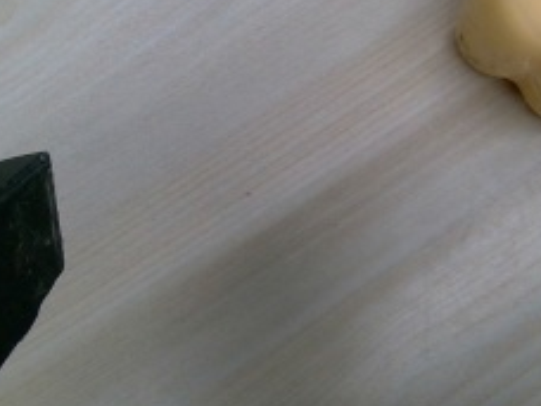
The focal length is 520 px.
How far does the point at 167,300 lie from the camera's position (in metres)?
0.147

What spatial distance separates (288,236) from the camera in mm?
149

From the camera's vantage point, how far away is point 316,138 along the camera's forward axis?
0.493 ft

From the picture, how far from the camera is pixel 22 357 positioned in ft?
0.477

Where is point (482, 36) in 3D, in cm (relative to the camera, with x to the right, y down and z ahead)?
(5.5, -4.3, 12.9)

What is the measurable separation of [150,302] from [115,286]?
0.036 feet

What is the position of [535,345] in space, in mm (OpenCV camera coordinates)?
(76, 41, 149)

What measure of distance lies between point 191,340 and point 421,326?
65mm

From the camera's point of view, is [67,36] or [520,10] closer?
[520,10]

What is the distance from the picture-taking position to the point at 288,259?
0.487 ft

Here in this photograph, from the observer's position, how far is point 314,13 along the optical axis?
152mm

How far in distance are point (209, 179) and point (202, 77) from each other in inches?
1.20

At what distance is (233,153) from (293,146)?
17 mm

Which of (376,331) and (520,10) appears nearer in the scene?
(520,10)

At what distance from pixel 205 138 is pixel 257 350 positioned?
0.062 metres

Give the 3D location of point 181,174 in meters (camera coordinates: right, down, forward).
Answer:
(-0.026, -0.008, 0.149)

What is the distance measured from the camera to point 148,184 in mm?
149

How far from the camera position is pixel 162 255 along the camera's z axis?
0.485 feet

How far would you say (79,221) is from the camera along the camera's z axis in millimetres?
148

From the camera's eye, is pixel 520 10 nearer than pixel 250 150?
Yes

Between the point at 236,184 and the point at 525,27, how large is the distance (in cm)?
8.5
